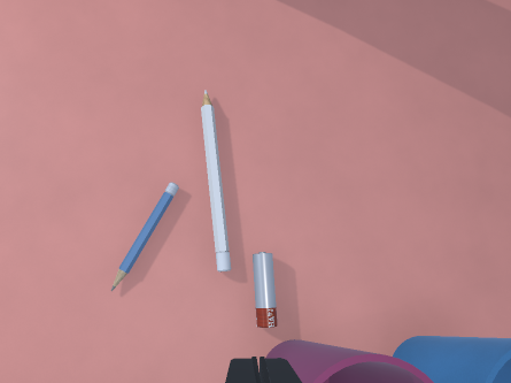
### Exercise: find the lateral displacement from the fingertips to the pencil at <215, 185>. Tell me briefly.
12 millimeters to the left or so.

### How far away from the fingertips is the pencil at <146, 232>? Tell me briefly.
About 179 millimeters.

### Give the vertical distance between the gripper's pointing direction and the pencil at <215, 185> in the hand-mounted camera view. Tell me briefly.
Offset is 24 millimeters up.

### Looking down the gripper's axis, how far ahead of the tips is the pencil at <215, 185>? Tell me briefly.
The pencil at <215, 185>: 183 millimeters.

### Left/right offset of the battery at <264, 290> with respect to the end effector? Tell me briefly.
Maybe 22 millimeters to the right.

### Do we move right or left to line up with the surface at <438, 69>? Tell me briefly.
Hmm, right.

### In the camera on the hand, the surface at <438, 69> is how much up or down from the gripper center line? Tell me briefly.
Go 116 millimeters up.

